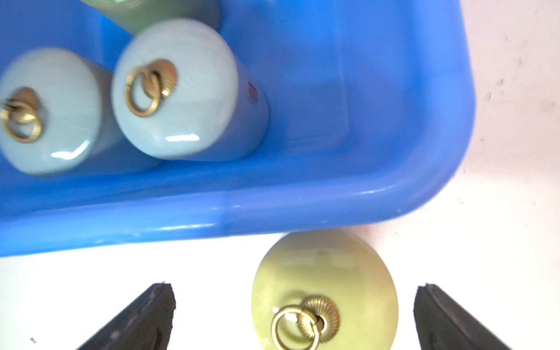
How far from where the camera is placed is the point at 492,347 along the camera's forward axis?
63 millimetres

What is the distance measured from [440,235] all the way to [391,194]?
0.462 ft

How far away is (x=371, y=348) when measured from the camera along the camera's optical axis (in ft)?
0.436

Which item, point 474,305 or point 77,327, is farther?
point 77,327

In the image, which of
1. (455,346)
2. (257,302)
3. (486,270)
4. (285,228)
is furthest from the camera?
(486,270)

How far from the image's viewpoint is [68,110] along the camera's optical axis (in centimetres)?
16.5

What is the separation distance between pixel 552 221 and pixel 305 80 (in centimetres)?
22.7

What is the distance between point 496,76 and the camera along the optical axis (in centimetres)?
18.9

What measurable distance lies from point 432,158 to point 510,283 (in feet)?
0.585

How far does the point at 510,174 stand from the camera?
0.621ft

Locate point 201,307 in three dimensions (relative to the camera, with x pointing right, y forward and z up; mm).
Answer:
(-71, 248, -113)

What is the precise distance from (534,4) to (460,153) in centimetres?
20.5

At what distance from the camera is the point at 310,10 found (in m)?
0.219

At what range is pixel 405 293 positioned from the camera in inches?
8.22

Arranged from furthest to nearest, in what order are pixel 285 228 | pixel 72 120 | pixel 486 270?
pixel 486 270 → pixel 72 120 → pixel 285 228

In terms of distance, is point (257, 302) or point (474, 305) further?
point (474, 305)

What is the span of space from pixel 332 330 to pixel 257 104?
144 mm

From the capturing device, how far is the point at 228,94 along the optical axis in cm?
15.0

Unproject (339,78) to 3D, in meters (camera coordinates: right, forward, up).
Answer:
(0.053, 0.215, 0.081)

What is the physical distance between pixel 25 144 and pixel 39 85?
0.117 ft

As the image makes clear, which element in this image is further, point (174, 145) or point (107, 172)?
point (107, 172)

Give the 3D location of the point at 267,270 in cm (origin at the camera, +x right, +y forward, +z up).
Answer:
(-0.6, 14.1, -4.7)

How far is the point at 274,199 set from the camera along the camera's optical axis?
10.6 centimetres
